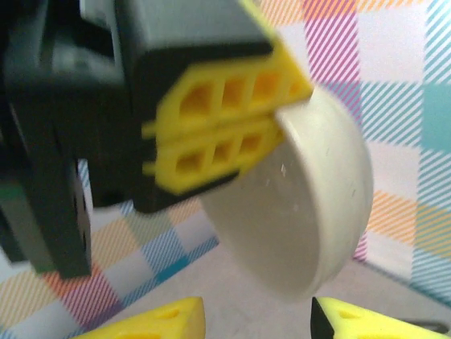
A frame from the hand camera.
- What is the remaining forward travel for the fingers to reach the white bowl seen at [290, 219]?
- About 8.4 centimeters, forward only.
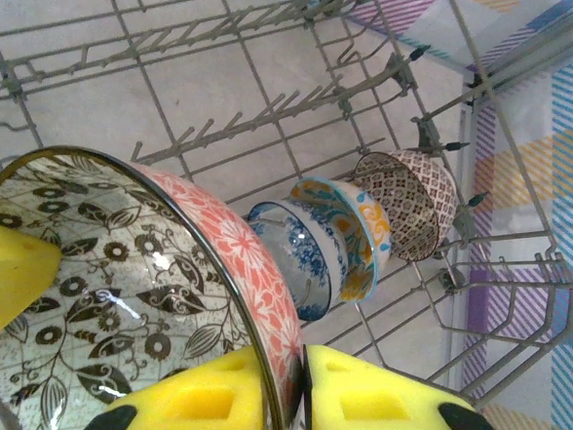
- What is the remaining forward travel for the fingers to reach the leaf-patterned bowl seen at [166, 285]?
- About 5.0 centimeters, forward only.
